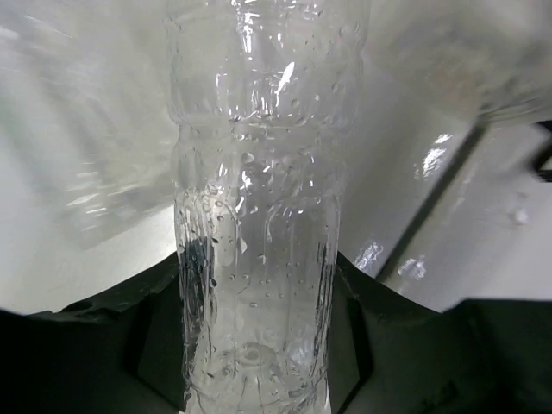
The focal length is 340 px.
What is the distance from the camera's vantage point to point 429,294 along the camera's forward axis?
0.193m

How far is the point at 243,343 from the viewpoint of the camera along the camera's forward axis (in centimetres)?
12.6

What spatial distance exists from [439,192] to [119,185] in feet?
0.584

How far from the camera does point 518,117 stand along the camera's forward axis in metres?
0.179

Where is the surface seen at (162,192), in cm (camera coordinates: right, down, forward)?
(-6.3, -1.0, 18.9)

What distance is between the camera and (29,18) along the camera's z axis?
6.99 inches

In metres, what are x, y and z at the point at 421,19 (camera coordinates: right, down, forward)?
(0.076, -0.100, 0.176)

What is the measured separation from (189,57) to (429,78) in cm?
12.6

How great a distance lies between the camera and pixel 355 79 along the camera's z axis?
0.178 meters

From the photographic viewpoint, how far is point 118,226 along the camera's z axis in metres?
0.192

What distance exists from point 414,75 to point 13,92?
0.217 m

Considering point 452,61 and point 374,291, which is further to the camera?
point 452,61

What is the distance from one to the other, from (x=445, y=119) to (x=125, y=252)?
19.3 cm

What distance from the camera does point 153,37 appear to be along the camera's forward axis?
17.8cm

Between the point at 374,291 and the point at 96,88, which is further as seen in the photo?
the point at 96,88

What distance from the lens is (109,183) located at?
189 millimetres

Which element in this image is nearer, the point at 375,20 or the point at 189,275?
the point at 189,275

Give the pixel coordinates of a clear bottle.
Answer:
(258, 216)
